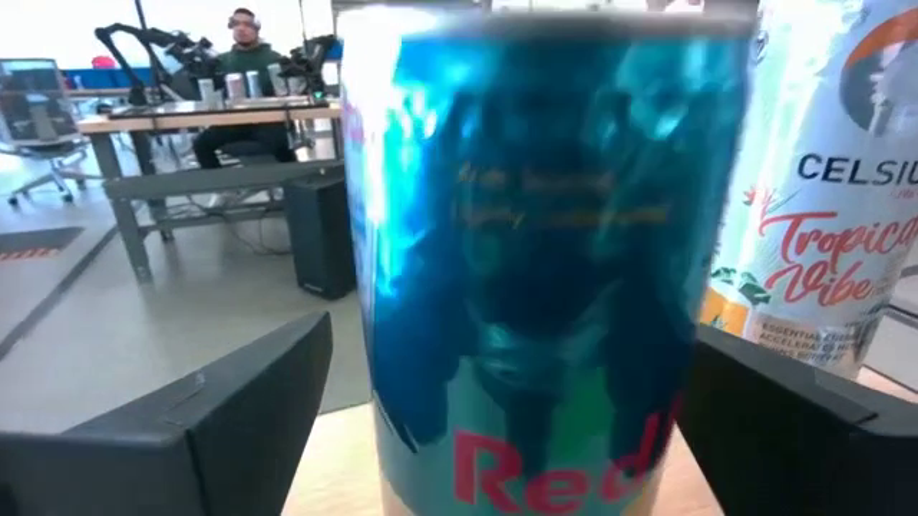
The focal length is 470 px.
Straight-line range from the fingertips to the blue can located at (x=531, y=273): 5.6 centimetres.
